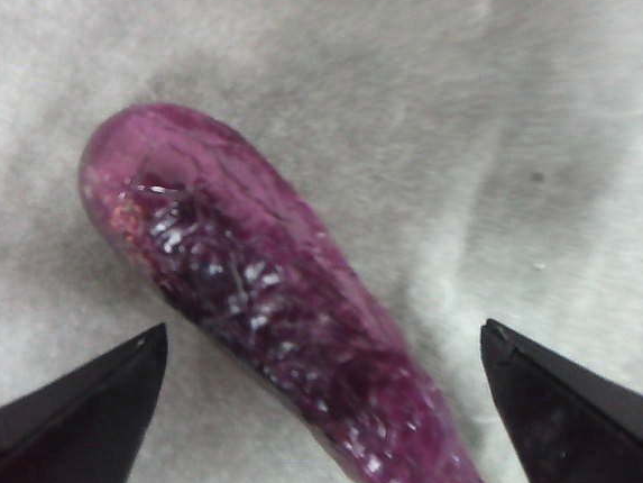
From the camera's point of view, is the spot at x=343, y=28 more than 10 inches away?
no

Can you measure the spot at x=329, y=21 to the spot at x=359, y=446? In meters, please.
0.126 meters

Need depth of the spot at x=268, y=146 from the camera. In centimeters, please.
15.9 centimeters

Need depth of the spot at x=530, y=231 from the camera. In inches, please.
7.1 inches

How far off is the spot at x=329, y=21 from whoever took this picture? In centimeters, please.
16.0 centimeters

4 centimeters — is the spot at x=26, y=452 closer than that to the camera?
no

